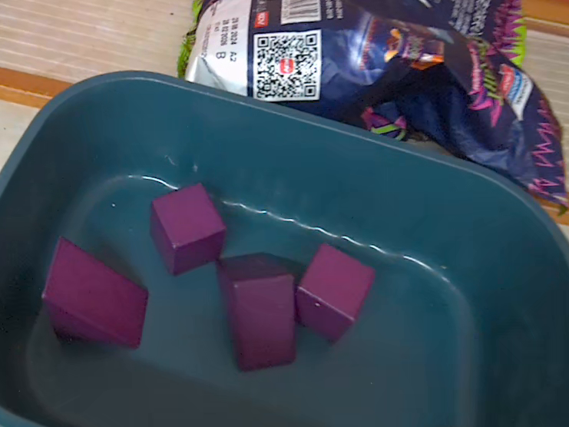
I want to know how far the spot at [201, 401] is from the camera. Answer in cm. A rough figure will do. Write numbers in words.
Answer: Twenty-three centimetres
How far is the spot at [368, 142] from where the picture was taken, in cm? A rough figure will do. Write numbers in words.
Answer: Twenty-six centimetres
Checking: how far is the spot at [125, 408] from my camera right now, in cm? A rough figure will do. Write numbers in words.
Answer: Twenty-two centimetres
